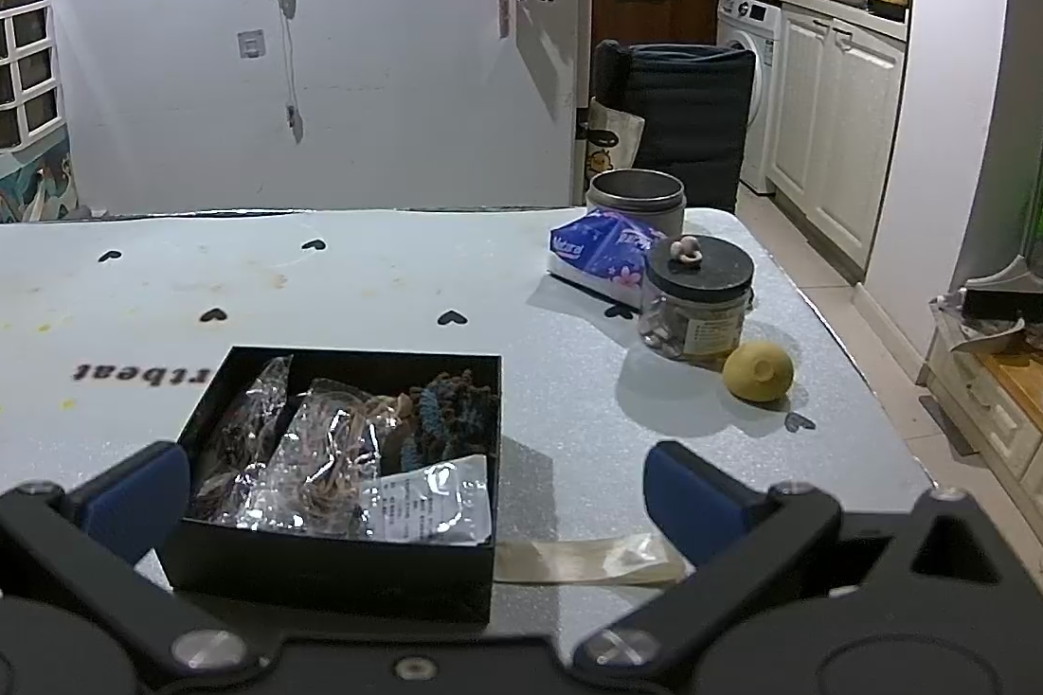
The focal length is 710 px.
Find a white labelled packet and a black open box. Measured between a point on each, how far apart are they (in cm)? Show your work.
White labelled packet: at (436, 502), depth ≈ 37.5 cm
Black open box: at (332, 578), depth ≈ 35.1 cm
Difference across the image ≈ 6.7 cm
Depth difference = 37.5 - 35.1 = 2.4 cm
Distance = √(difference across the image² + depth difference²) = √(6.7² + 2.4²) = 7.1 cm
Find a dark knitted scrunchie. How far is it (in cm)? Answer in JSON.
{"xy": [450, 412], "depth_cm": 41.8}
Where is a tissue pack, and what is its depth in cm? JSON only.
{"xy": [602, 248], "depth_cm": 66.2}
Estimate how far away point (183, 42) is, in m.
1.377
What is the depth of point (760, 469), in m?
0.451
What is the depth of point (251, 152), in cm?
148.0
